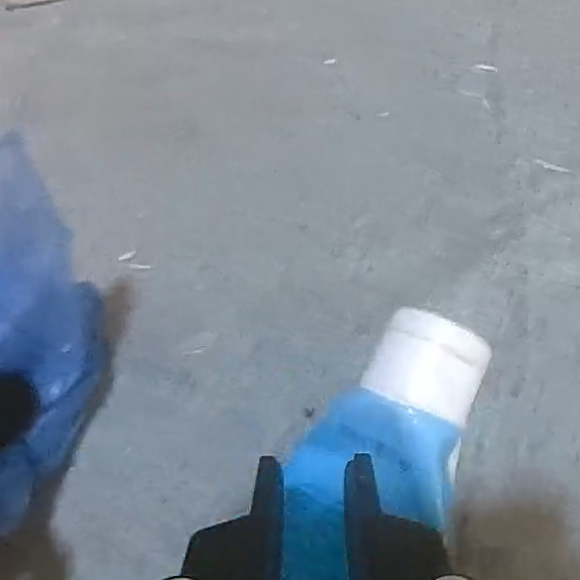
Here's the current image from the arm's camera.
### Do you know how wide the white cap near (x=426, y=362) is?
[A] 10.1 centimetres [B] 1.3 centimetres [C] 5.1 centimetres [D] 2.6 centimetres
[D]

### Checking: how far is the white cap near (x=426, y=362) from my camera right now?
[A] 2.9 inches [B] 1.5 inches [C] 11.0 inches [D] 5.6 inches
[D]

